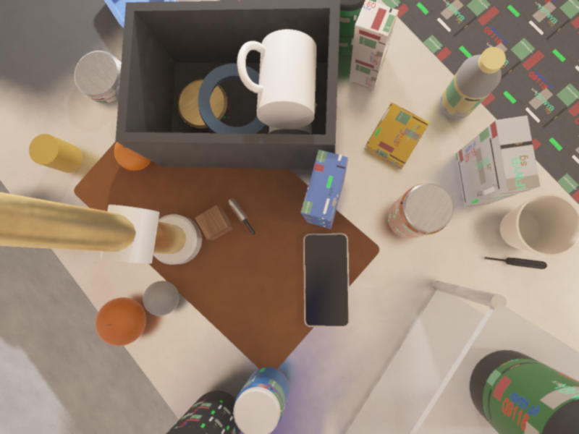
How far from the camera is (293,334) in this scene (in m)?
0.72

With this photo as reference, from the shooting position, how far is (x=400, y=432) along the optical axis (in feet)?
2.23

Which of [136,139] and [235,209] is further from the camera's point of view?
[235,209]

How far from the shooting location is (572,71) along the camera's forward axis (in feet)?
4.41

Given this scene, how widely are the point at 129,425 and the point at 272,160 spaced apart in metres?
0.70

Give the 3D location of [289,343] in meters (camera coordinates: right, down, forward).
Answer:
(0.001, 0.207, 0.722)

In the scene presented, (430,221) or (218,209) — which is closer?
(430,221)

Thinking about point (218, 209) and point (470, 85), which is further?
point (218, 209)

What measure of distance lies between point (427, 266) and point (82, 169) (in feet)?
2.03

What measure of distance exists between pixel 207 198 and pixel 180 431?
1.194 feet

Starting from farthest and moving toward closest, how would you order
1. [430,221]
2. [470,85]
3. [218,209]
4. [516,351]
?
1. [218,209]
2. [470,85]
3. [430,221]
4. [516,351]

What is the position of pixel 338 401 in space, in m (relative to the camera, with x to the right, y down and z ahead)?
(0.079, 0.297, 0.706)

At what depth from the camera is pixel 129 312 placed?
2.268ft

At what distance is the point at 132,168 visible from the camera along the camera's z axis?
0.73 metres

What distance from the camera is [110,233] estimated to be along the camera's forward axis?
504mm

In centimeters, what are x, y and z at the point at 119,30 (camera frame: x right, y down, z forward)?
(-31.1, -34.0, 80.1)

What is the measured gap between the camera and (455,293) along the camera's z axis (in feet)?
1.90

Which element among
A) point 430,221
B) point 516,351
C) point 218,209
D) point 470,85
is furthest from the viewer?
point 218,209

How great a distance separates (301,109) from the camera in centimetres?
57.3

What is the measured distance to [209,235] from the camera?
70.9cm

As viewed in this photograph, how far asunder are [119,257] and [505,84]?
4.214 ft

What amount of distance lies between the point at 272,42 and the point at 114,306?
0.46 m

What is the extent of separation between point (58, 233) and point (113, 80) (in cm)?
41.3
